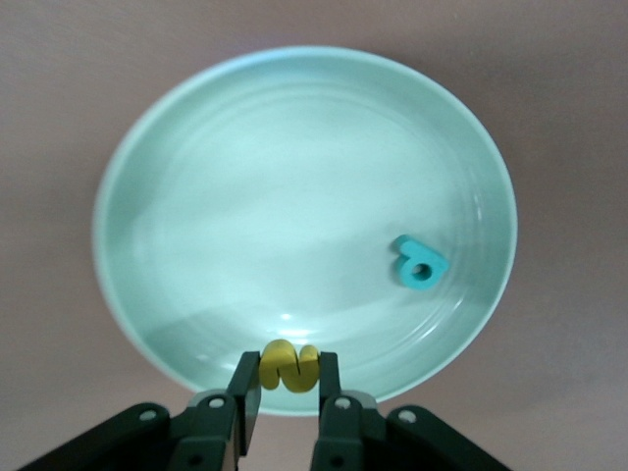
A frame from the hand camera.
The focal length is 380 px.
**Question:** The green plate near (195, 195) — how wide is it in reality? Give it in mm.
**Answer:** Roughly 190 mm.

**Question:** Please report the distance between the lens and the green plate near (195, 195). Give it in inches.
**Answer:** It's roughly 7.2 in from the lens.

